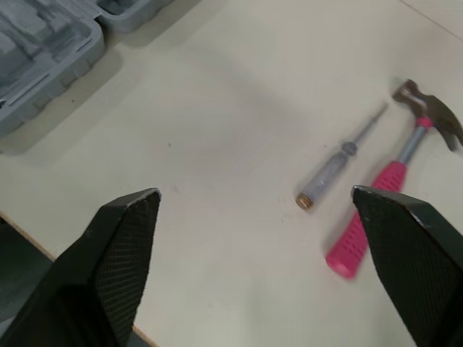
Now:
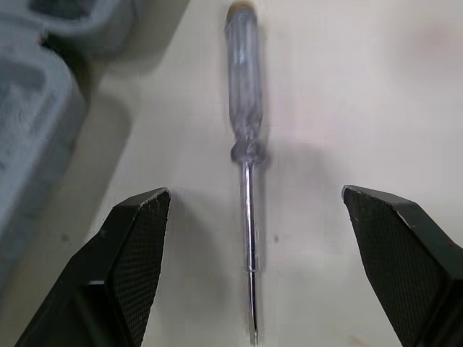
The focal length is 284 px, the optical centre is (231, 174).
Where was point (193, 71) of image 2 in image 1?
[159, 53]
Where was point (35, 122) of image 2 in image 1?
[80, 48]
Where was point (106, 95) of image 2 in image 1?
[115, 50]
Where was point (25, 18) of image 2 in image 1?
[93, 7]
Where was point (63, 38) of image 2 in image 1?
[105, 20]
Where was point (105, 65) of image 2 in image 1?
[120, 37]
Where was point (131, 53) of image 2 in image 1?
[134, 36]
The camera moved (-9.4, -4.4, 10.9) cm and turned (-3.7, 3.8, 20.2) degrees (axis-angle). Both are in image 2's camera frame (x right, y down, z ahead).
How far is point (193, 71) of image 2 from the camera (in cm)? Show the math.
In image 1: (159, 53)
Lens distortion: small
Without the rotation = (159, 53) rotated by (3.7, -3.8, -20.2) degrees = (94, 66)
Shift in x = 94 - 193 = -99 px
Pixels from centre = 94 - 231 = -137 px
Depth = (focal length * move right - pixels from centre * move ahead) / shift = (284 * (-9.4) - (-137) * 10.9) / (-99) = (-2669.6 - (-1493.3)) / (-99) = -1176.3 / (-99) = 11.9 cm
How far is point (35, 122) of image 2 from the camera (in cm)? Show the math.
In image 1: (80, 48)
Lens distortion: small
Without the rotation = (80, 48) rotated by (3.7, -3.8, -20.2) degrees = (10, 88)
Shift in y = 88 - 122 = -34 px
Pixels from centre = 88 - 174 = -86 px
Depth = (focal length * move down - pixels from centre * move ahead) / shift = (284 * (-4.4) - (-86) * 10.9) / (-34) = (-1249.6 - (-937.4)) / (-34) = -312.2 / (-34) = 9.2 cm
